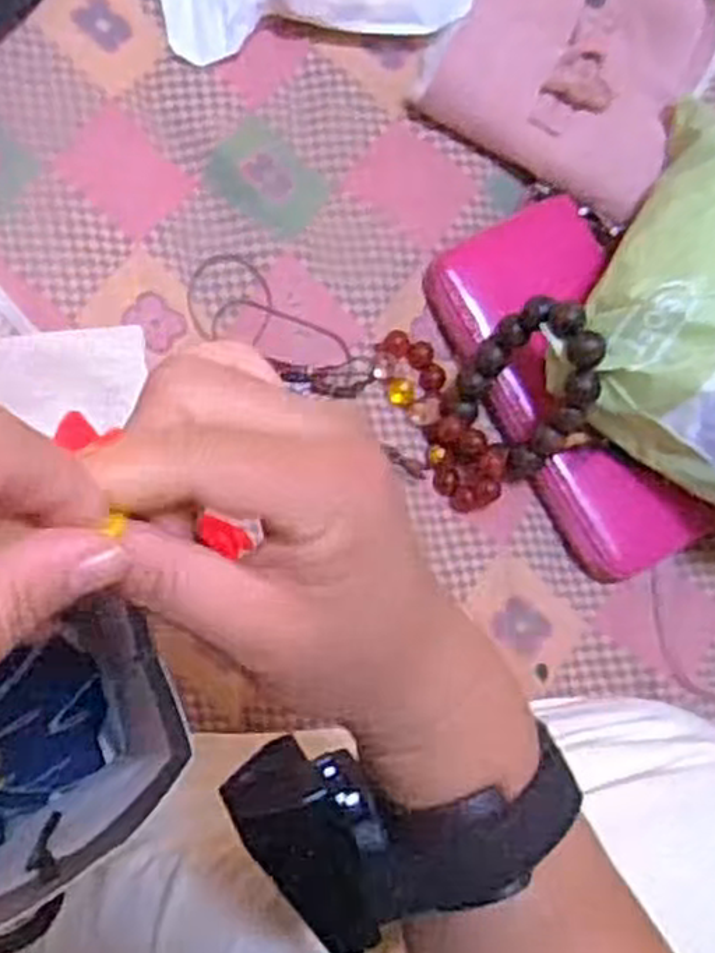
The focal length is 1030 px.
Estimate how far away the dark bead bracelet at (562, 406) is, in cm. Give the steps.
Endpoints: (455, 418), (584, 308)
Actual size ≈ 8.2 cm
Apparent size = √((584 - 455)² + (418 - 308)²) = 170 px
Distance = focal length · actual size / apparent size = 1030 · 8.2 / 170 = 49.7 cm
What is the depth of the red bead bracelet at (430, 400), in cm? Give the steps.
Endpoints: (383, 339), (488, 507)
Actual size ≈ 10.1 cm
Apparent size = √((488 - 383)² + (507 - 339)²) = 198 px
Distance = focal length · actual size / apparent size = 1030 · 10.1 / 198 = 52.5 cm
